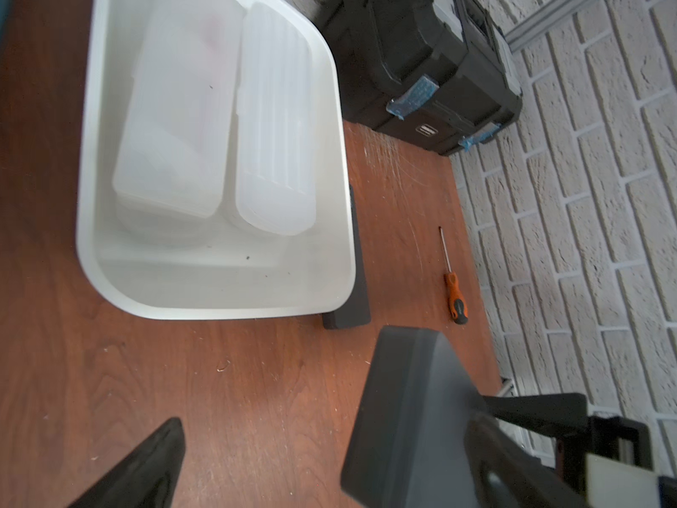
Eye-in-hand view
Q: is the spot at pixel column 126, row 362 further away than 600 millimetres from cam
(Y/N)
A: N
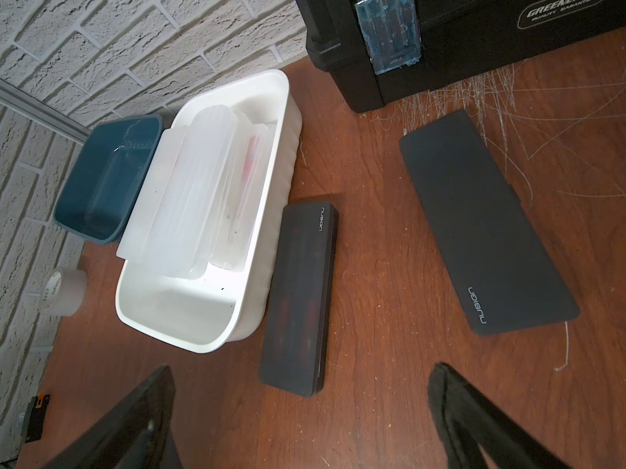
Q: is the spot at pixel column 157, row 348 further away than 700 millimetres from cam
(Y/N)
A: N
